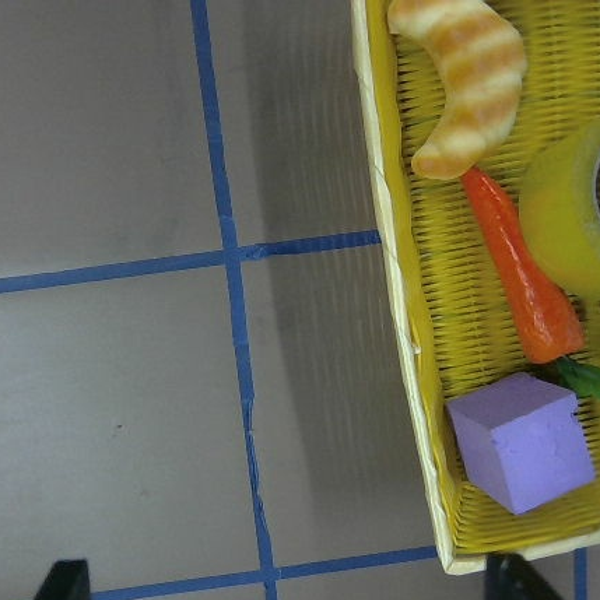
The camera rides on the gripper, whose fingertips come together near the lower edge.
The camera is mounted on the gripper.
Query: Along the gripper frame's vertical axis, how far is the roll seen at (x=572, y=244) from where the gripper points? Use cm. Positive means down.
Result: -8.9
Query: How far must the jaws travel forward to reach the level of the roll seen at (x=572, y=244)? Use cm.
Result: 22.7
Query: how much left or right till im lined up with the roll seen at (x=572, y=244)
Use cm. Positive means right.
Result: 18.1
